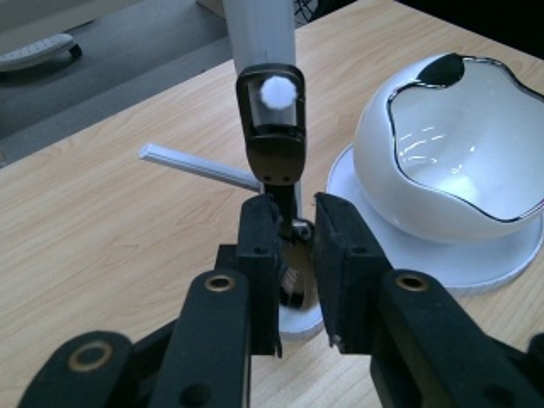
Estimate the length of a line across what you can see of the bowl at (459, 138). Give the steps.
True size ≈ 12.0 cm
Opposite edges: (459, 55), (459, 242)
Size in pixels = 242 - 55 = 187 px
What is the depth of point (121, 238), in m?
0.323
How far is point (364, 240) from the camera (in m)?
0.082
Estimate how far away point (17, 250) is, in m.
0.327
